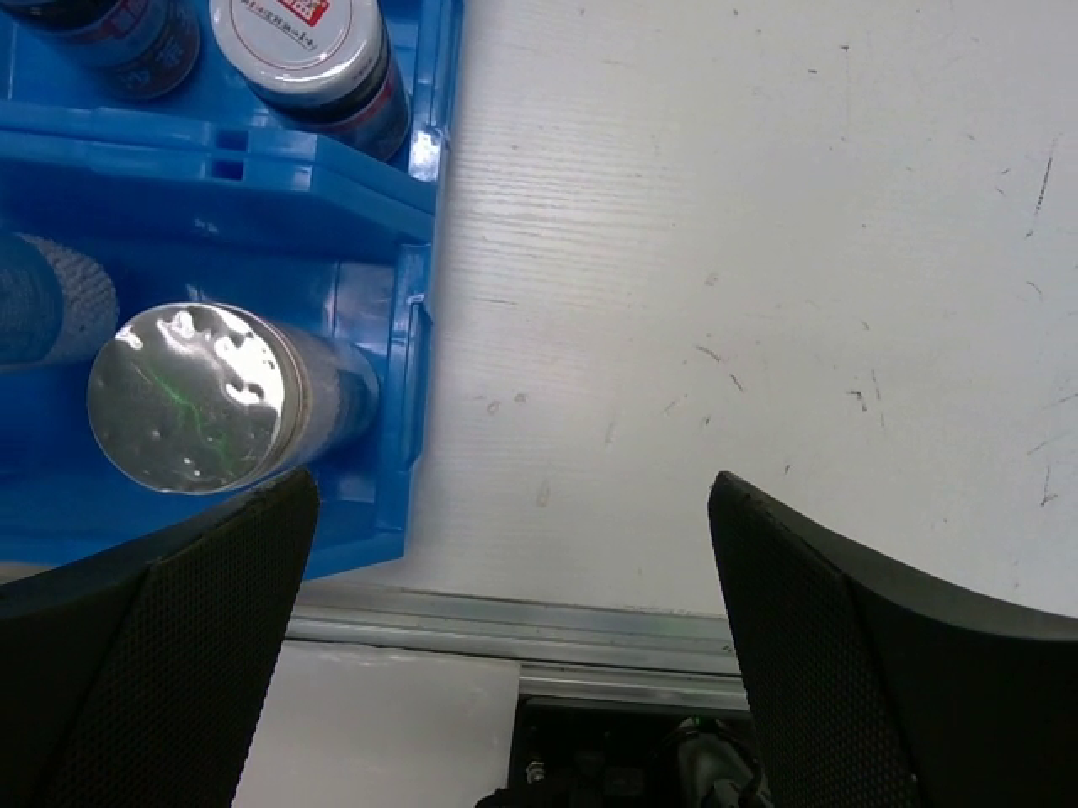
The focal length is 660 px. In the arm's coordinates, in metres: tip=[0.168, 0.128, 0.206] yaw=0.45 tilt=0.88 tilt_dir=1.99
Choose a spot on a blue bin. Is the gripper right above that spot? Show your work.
Blue bin: pixel (189, 192)
Going straight down, the gripper lands at: (516, 440)
Offset right in the picture ≈ -0.121 m
Offset up in the picture ≈ 0.097 m
Picture right, in the arm's axes = (cos(yaw), sin(yaw)) = (cos(0.45), sin(0.45)) = (0.900, 0.435)
Picture up, in the arm's axes = (-sin(yaw), cos(yaw)) = (-0.435, 0.900)
Move = offset right · picture right + offset up · picture up = -0.121 · (0.900, 0.435) + 0.097 · (-0.435, 0.900) = (-0.151, 0.035) m
Target = tip + move = (0.168, 0.128) + (-0.151, 0.035) = (0.017, 0.163) m
Distance to move = √((-0.151)² + 0.035²) = 0.155 m
Lined up (within 0.02 m)? 0.155 ≥ 0.02, so no
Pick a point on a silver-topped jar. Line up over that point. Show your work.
Silver-topped jar: pixel (211, 396)
Going straight down, the gripper lands at: (516, 440)
Offset right in the picture ≈ -0.087 m
Offset up in the picture ≈ 0.021 m
Picture right, in the arm's axes = (cos(yaw), sin(yaw)) = (cos(0.45), sin(0.45)) = (0.900, 0.435)
Picture up, in the arm's axes = (-sin(yaw), cos(yaw)) = (-0.435, 0.900)
Move = offset right · picture right + offset up · picture up = -0.087 · (0.900, 0.435) + 0.021 · (-0.435, 0.900) = (-0.087, -0.019) m
Target = tip + move = (0.168, 0.128) + (-0.087, -0.019) = (0.081, 0.109) m
Distance to move = √((-0.087)² + (-0.019)²) = 0.089 m
Lined up before the move (within 0.02 m)? 0.089 ≥ 0.02, so no
